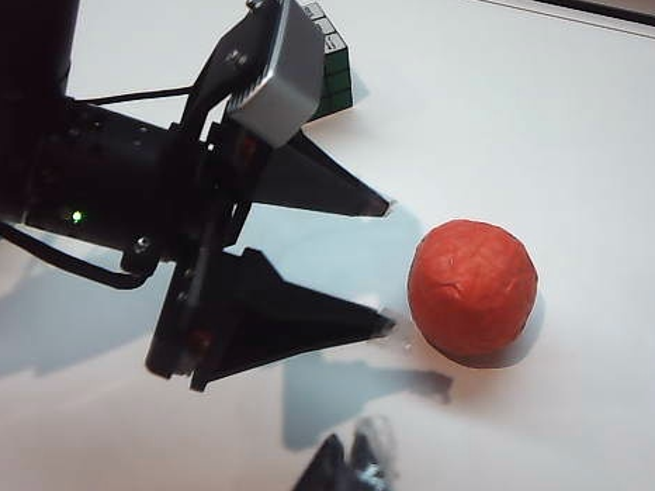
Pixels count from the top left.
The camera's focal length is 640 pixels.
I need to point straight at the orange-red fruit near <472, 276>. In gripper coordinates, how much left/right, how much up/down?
Move the gripper 37mm right and 121mm down.
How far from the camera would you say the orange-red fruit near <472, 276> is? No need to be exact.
Close to 323mm.
